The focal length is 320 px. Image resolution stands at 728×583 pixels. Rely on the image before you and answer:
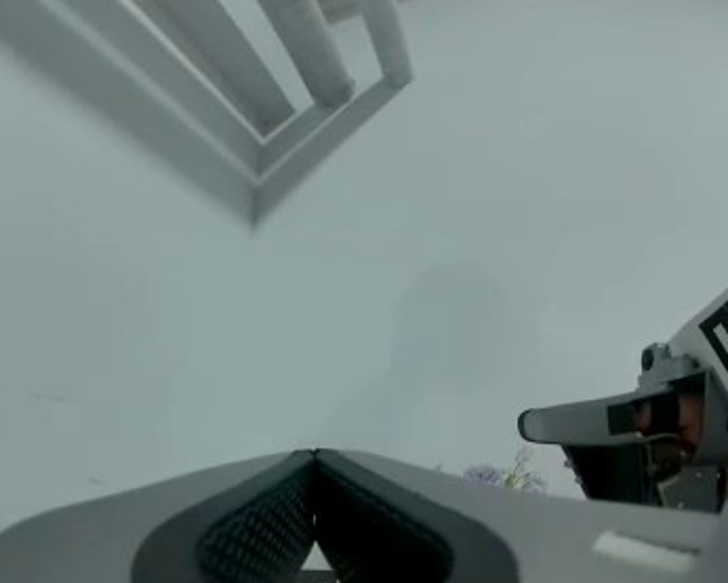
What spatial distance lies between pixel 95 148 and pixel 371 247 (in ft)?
2.100

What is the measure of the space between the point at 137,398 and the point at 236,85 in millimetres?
950

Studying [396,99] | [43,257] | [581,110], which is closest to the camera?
[43,257]

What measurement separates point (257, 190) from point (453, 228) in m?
0.635

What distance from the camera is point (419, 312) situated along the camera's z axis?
2.327 ft

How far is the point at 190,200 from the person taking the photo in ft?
2.236

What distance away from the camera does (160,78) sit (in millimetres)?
589

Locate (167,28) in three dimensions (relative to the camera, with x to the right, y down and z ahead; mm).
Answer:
(-487, -701, 592)

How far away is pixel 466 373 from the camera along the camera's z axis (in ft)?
2.105

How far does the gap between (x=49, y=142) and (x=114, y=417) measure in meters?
0.489

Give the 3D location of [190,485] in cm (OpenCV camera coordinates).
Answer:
(-4.6, 5.4, 7.0)

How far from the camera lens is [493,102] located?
2.638 feet

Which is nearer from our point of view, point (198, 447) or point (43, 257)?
point (43, 257)

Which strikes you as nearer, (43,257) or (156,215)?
(43,257)

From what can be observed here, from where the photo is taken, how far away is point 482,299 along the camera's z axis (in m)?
0.674

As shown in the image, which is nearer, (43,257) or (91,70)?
(43,257)

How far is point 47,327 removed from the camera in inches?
13.19

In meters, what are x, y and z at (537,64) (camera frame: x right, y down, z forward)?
(0.537, -0.673, 0.794)

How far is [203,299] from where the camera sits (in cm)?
68.8

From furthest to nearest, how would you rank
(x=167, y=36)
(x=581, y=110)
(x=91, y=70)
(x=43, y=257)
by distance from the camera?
(x=581, y=110), (x=167, y=36), (x=91, y=70), (x=43, y=257)

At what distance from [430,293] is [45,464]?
0.781 m

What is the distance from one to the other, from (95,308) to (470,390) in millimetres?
723

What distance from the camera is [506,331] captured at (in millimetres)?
641
